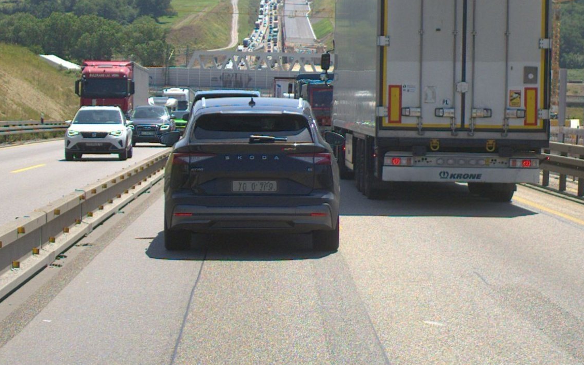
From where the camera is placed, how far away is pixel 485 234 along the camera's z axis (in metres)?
21.1

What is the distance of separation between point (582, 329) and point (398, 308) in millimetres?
1695

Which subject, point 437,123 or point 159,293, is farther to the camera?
point 437,123

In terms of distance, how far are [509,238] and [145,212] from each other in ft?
20.8

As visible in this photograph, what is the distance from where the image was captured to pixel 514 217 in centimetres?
2448

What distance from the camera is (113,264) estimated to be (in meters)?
16.9

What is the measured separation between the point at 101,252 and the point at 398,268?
10.8 ft

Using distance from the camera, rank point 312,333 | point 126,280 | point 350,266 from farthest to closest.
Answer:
1. point 350,266
2. point 126,280
3. point 312,333

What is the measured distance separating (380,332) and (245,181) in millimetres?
5519

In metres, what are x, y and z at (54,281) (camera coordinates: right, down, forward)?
(-2.04, 0.84, 15.21)

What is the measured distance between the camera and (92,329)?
12.1 metres

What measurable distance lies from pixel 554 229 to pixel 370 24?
1065 centimetres

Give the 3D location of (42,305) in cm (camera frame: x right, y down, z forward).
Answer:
(-189, 93, 1347)

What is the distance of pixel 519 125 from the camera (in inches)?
1025

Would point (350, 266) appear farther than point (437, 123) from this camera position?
No

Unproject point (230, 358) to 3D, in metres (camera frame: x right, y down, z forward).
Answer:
(-0.37, 1.06, 10.80)

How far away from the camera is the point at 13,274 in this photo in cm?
1398

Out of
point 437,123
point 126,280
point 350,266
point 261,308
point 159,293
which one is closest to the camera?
point 261,308

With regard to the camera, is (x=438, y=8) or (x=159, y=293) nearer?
(x=159, y=293)

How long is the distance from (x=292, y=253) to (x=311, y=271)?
147 cm

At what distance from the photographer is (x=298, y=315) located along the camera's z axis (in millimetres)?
13019

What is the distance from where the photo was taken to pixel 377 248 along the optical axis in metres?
19.0

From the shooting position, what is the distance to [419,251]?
18720 mm
